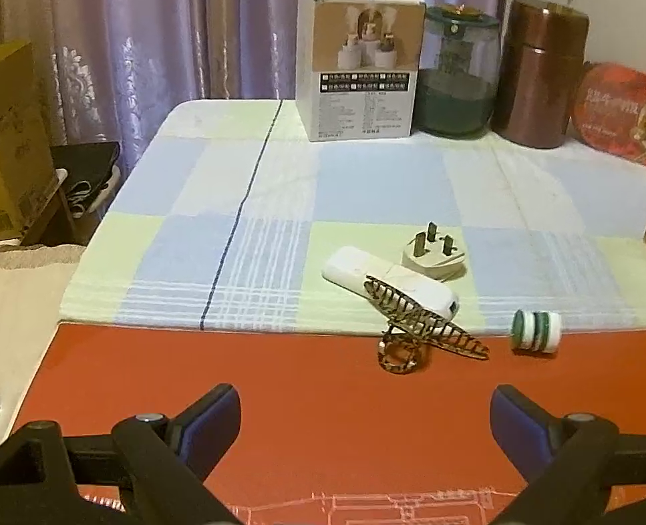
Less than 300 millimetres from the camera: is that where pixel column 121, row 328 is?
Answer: No.
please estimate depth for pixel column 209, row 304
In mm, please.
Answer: 400 millimetres.
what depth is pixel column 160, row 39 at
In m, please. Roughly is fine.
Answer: 1.43 metres.
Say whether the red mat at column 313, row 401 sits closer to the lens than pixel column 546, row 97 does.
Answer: Yes.
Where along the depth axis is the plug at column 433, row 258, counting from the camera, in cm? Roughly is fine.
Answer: 42 centimetres.
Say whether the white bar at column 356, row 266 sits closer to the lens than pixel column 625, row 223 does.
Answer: Yes.
